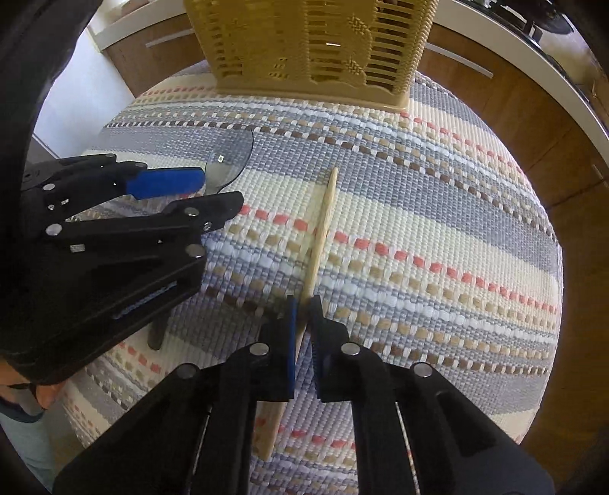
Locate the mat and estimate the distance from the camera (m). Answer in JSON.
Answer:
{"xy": [437, 229], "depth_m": 0.140}

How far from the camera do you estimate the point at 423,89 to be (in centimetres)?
18.0

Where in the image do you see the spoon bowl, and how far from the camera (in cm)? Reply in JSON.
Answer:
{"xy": [232, 160], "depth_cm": 16.0}

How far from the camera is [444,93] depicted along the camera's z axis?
0.586 feet

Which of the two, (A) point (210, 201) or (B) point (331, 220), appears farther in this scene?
(B) point (331, 220)

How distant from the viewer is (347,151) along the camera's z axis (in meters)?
0.16

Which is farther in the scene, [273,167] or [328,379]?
[273,167]

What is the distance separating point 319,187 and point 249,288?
78 mm

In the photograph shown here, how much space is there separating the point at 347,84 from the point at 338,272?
0.489 feet

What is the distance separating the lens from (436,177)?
15.0 cm

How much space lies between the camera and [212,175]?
0.16m

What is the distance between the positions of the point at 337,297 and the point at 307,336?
0.03 meters

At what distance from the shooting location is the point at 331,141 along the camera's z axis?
161 millimetres

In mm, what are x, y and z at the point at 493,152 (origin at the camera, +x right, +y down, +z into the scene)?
(184, -92, 157)

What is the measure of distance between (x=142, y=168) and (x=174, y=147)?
8.1 centimetres

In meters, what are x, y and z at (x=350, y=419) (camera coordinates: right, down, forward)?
(0.028, 0.102, 0.110)

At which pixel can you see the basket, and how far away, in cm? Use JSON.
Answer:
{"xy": [311, 46], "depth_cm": 12.4}

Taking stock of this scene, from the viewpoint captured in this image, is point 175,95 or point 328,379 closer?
point 328,379

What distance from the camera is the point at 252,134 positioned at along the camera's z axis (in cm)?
16.7

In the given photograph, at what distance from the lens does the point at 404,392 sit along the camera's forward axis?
64 mm
